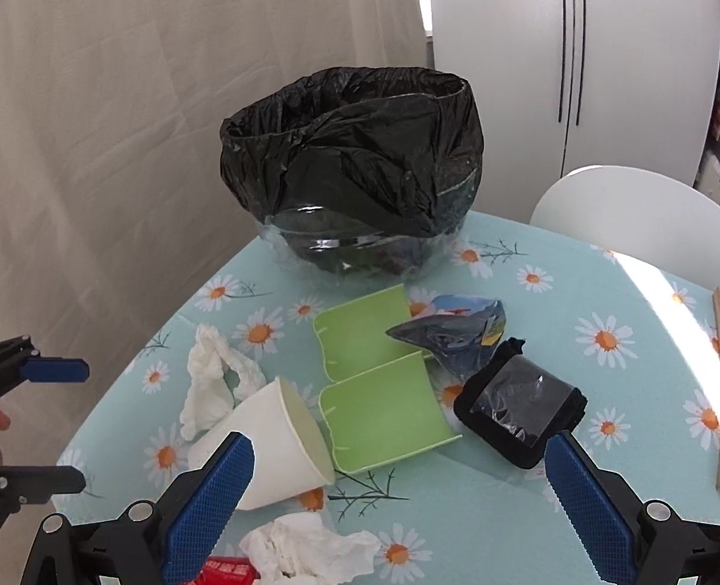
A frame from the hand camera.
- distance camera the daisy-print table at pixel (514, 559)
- 16.9 cm
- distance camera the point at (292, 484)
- 20.6 cm
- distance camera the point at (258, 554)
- 17.4 cm
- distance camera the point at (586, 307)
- 30.7 cm
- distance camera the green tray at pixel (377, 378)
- 25.8 cm
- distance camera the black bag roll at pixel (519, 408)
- 20.0 cm
